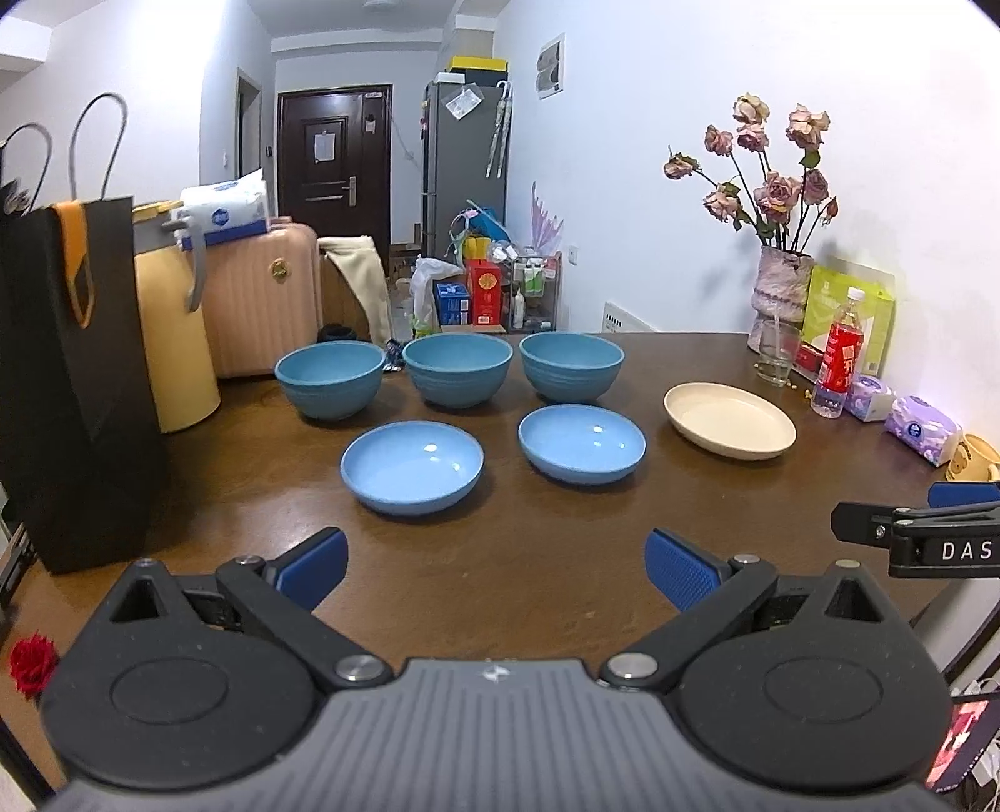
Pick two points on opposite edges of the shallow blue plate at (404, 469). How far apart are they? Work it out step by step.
Physical size ≈ 14.8 cm
Edge pixels: (340, 469), (482, 469)
Size in pixels = 482 − 340 = 142 px
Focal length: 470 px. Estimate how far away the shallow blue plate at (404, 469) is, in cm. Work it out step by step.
Depth = focal length × physical size / size in pixels = 470 × 14.8 / 142 = 49.0 cm
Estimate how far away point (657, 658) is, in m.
0.063
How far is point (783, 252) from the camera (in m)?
0.814
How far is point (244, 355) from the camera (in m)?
0.678
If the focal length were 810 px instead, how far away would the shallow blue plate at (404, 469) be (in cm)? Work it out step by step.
Depth = focal length × physical size / size in pixels = 810 × 14.8 / 142 = 84.4 cm
